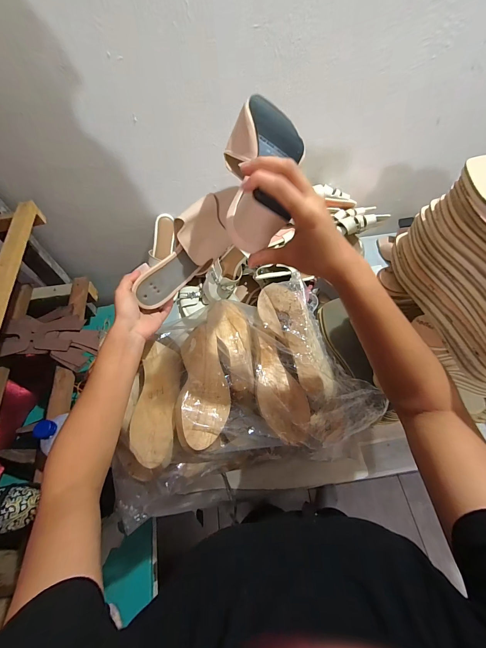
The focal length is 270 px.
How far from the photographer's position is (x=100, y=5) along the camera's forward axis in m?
0.446

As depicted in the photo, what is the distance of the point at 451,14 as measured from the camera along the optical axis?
1.666 feet

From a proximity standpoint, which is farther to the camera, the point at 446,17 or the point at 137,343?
the point at 446,17

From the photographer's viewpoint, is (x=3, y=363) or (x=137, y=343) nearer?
(x=137, y=343)

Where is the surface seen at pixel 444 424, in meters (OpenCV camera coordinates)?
(0.205, 0.103, 0.277)

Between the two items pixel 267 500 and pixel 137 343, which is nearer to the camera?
pixel 137 343

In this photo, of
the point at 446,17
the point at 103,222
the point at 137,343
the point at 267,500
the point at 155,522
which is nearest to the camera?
the point at 137,343

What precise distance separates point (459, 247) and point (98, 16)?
0.666 meters

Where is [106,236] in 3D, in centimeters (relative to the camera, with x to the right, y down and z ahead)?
(-49.3, -31.7, 98.3)

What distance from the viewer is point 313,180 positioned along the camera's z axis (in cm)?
74.7

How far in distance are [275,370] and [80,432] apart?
0.959 feet

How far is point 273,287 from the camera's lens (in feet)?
1.664

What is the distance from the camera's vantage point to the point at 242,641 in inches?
25.95

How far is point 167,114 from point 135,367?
53.9 cm

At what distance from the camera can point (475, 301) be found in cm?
30.1

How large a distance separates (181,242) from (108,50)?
402 mm

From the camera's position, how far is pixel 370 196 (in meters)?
0.806

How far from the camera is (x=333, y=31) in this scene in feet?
1.705

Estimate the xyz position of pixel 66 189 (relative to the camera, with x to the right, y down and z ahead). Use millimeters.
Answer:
(-532, -405, 822)

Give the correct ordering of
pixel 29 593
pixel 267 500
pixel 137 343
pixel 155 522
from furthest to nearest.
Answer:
pixel 267 500
pixel 155 522
pixel 137 343
pixel 29 593

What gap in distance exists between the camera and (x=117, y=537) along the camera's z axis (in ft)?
2.211

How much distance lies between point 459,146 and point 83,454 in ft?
3.568

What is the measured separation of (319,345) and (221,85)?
0.544 meters
